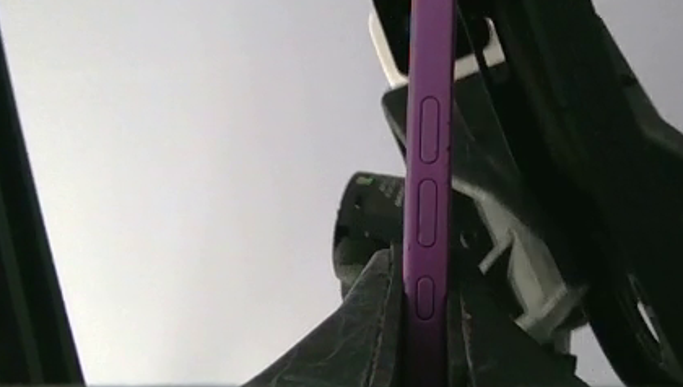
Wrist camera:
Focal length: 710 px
Input: Assess if the spot at (116, 356) is at a larger distance from the camera than the spot at (21, 236).
Output: no
Input: Estimate the distance from the camera to the spot at (643, 194). Roughly is fine.
Output: roughly 13 cm
Input: Pick the nearer of the spot at (309, 278) and the spot at (474, 179).
Output: the spot at (474, 179)
